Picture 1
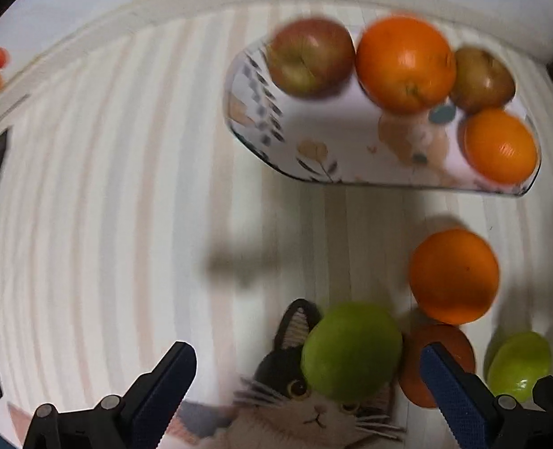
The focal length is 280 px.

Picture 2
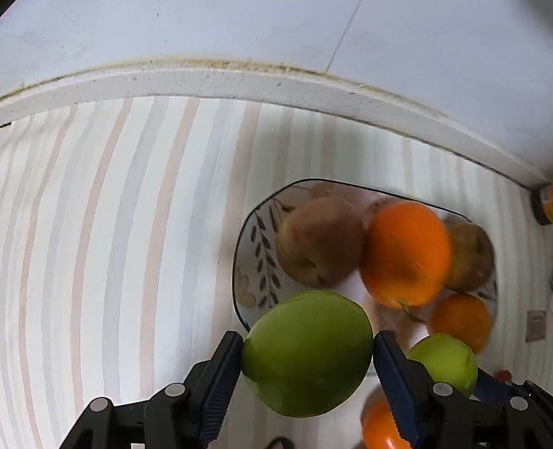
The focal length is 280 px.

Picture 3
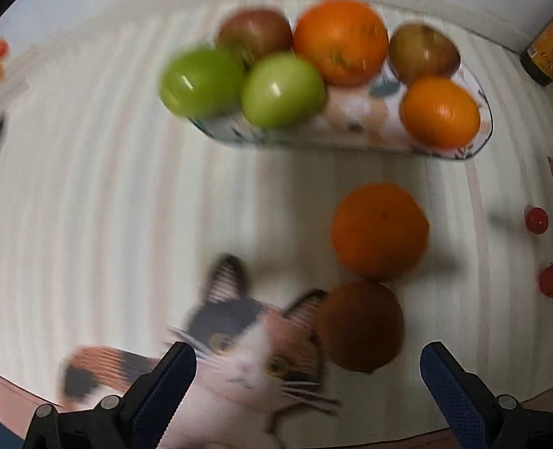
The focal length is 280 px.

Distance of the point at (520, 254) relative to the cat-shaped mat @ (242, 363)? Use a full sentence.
The point at (520, 254) lies at a distance from the cat-shaped mat @ (242, 363) of about 257 millimetres.
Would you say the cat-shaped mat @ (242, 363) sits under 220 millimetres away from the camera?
yes
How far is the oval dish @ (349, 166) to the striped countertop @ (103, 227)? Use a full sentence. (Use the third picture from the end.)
The Euclidean distance from the oval dish @ (349, 166) to the striped countertop @ (103, 227) measures 198 millimetres.
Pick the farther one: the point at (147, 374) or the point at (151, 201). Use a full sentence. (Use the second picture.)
Between the point at (147, 374) and the point at (151, 201), the object deeper in the scene is the point at (151, 201).
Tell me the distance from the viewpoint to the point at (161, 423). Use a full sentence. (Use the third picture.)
The point at (161, 423) sits 66 millimetres from the camera.
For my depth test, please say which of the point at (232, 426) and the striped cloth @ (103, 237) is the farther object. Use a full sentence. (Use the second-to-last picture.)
Of the point at (232, 426) and the striped cloth @ (103, 237), the more distant from the viewpoint is the striped cloth @ (103, 237).
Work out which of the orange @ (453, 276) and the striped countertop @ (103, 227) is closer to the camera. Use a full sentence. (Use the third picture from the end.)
Of the two, the orange @ (453, 276) and the striped countertop @ (103, 227), the one nearest the camera is the orange.
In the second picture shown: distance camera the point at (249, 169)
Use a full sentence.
From where the picture was taken, the point at (249, 169) is about 246 millimetres away.
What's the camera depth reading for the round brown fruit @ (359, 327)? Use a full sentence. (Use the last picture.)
Relative to the camera, the round brown fruit @ (359, 327) sits at a depth of 129 millimetres.
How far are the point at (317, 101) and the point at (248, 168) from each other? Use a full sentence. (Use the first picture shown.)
From the point at (317, 101) to the point at (248, 168) it is 74 millimetres.
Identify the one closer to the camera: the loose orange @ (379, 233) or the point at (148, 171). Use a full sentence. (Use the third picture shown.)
For the loose orange @ (379, 233) versus the point at (148, 171), closer to the camera is the loose orange @ (379, 233).
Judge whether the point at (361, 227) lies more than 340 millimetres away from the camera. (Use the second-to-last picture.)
no
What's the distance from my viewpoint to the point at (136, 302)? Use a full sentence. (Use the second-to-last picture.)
The point at (136, 302) lies at roughly 202 millimetres from the camera.
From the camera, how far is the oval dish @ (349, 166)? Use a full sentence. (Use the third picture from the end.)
From where the picture was taken, the oval dish @ (349, 166) is about 176 millimetres away.
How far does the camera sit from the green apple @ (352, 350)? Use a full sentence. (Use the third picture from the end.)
The green apple @ (352, 350) appears at a camera distance of 121 millimetres.
